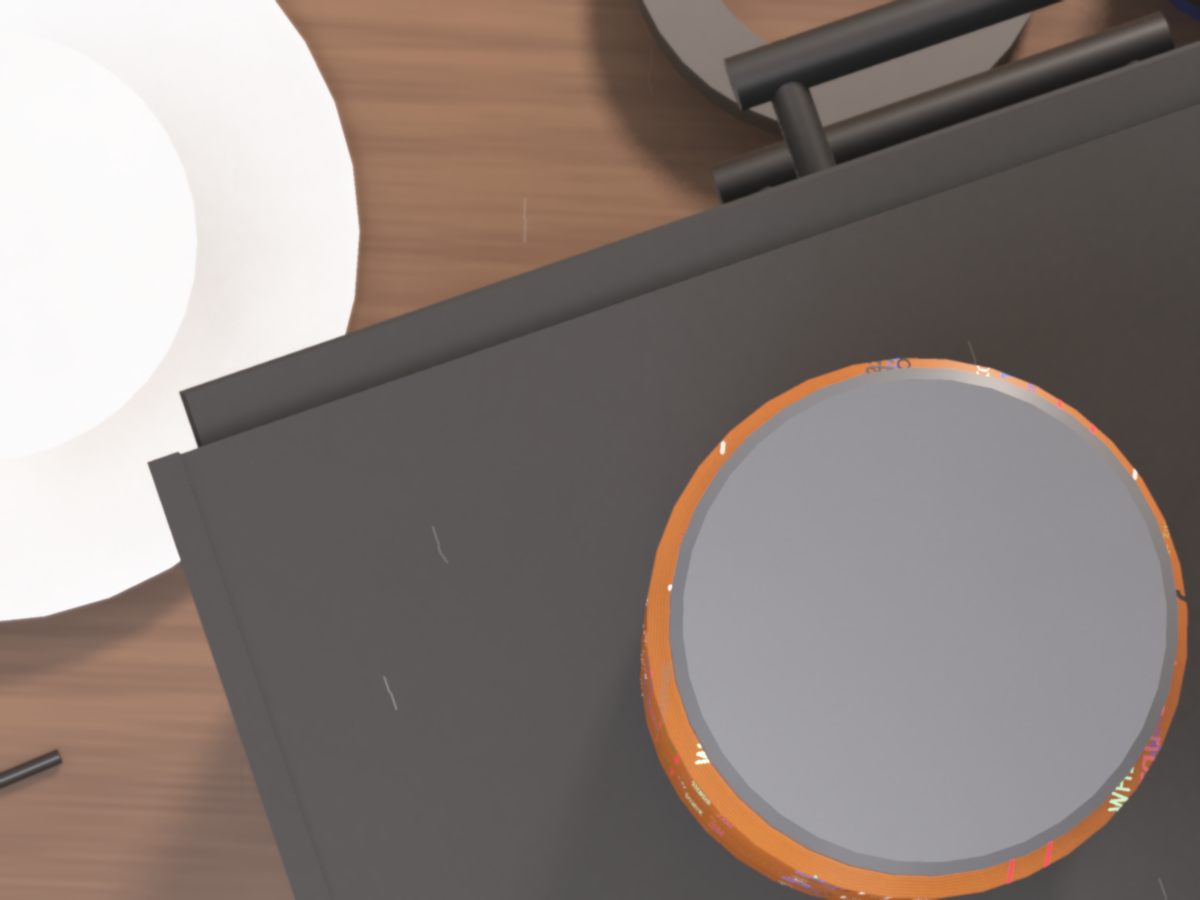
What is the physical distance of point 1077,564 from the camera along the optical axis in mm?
818

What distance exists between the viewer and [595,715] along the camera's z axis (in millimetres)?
961

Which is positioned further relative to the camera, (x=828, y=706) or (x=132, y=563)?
(x=132, y=563)

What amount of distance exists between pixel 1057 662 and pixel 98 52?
643mm

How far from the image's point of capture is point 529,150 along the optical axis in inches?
55.68

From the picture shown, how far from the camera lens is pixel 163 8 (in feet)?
4.615

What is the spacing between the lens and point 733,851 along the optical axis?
93.5 centimetres

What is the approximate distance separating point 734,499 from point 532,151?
603 millimetres

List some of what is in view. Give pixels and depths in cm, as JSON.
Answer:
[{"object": "jar", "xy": [911, 633], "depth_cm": 81.7}]

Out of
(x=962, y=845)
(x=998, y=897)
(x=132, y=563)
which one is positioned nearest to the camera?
(x=962, y=845)

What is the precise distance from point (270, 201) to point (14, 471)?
3.85 inches

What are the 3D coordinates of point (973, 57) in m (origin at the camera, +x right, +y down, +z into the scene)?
(0.098, -0.103, 1.392)

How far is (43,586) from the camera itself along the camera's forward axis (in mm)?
1389

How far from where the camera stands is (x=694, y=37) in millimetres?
1393

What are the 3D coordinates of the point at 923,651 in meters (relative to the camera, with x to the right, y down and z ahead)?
(0.050, 0.031, 0.817)

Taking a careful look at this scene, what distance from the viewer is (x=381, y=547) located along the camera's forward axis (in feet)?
3.162

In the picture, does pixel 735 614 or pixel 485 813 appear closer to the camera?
pixel 735 614

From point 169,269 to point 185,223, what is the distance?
0.013 metres
